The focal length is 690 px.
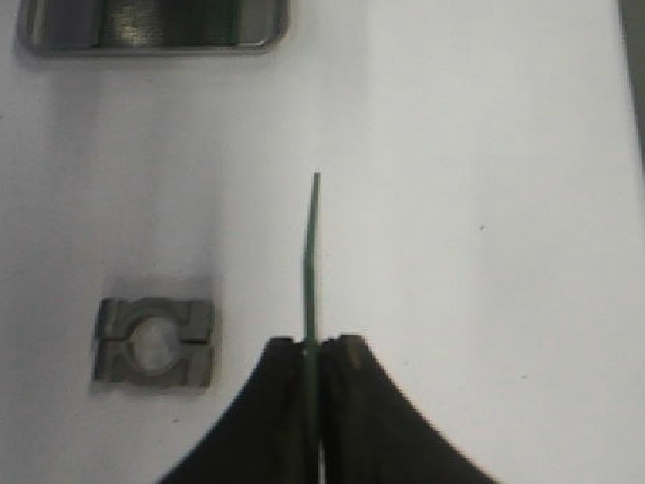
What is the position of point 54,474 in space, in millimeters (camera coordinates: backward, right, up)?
(-316, -120, -104)

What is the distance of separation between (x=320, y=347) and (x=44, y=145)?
0.290 meters

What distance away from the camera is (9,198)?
0.353m

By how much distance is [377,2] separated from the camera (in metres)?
0.381

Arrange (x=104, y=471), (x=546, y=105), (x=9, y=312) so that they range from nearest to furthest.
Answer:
(x=104, y=471) < (x=9, y=312) < (x=546, y=105)

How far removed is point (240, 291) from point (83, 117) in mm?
127

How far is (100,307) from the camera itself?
328 mm

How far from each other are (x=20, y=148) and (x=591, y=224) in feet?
0.956

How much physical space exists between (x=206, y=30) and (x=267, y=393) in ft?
1.019

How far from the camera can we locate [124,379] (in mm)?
318

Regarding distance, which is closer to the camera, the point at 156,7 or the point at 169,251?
the point at 169,251

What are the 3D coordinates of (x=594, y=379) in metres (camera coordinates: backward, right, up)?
(-0.324, 0.124, -0.063)

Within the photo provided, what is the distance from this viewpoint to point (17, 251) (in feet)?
1.132

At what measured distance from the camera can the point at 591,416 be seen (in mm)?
320

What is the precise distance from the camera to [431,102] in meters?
0.363

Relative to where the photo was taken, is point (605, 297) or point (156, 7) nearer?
point (605, 297)

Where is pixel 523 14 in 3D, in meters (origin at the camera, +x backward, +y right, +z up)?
(-0.376, 0.108, 0.122)

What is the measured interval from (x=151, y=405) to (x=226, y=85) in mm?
167

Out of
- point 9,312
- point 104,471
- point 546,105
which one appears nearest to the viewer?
point 104,471

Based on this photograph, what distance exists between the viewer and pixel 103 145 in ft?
1.181

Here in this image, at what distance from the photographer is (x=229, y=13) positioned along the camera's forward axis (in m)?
0.377

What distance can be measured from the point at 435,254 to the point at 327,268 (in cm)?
5.3

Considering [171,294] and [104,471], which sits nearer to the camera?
[104,471]
